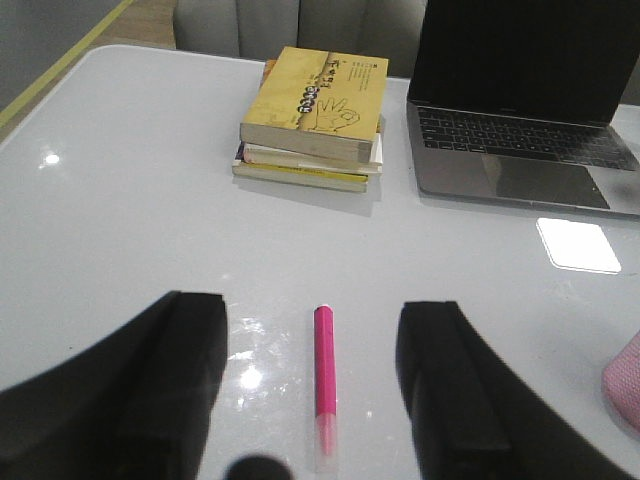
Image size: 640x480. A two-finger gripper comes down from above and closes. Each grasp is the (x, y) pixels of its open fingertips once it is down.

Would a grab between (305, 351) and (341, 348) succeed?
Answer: Yes

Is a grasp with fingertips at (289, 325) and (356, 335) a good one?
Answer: Yes

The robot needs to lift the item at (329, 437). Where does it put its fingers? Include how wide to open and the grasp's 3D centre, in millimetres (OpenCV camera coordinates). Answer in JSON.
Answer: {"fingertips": [[300, 369], [348, 372]], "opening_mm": 37, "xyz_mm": [3, 118, 380]}

